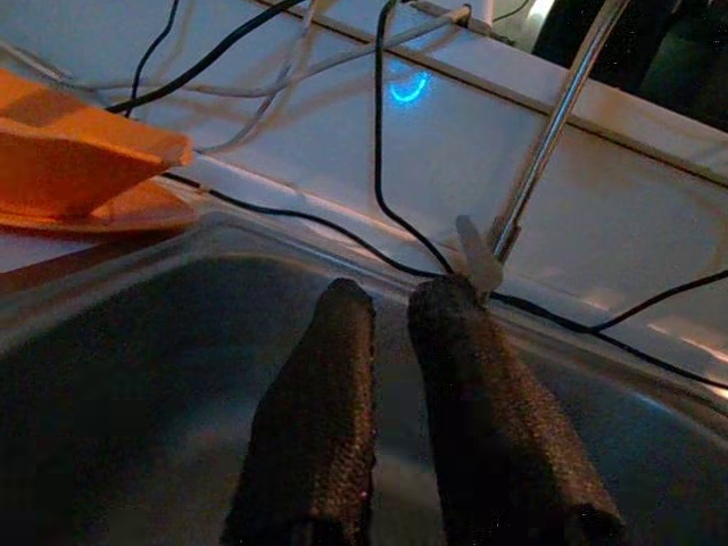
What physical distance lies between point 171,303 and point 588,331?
15.94 inches

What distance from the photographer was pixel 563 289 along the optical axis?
19.16 inches

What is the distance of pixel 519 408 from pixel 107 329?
0.709 ft

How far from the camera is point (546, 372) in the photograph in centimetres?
39.7

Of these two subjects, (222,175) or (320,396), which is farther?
(222,175)

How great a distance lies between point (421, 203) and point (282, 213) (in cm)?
14.1

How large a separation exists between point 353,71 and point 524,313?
295mm

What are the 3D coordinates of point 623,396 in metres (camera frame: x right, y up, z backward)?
(0.222, -0.111, -0.392)

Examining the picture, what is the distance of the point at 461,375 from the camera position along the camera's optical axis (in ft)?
0.230

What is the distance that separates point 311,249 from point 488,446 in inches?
14.09

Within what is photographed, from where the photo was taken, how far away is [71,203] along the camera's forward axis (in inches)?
9.90

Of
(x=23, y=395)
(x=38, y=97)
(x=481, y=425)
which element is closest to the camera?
(x=481, y=425)

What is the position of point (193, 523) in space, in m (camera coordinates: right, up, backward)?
(-0.118, -0.177, -0.315)

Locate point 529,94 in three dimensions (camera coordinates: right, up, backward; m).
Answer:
(0.147, 0.154, -0.408)

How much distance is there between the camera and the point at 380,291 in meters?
0.395

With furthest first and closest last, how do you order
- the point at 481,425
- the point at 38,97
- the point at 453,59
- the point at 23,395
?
1. the point at 453,59
2. the point at 38,97
3. the point at 23,395
4. the point at 481,425

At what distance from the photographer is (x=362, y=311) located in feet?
0.276

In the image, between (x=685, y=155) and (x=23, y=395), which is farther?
(x=685, y=155)

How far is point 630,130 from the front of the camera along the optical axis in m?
0.410

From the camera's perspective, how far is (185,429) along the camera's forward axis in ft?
1.157

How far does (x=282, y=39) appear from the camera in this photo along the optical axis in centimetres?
42.4

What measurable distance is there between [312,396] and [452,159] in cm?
41.6

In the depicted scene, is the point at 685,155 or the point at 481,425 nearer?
the point at 481,425
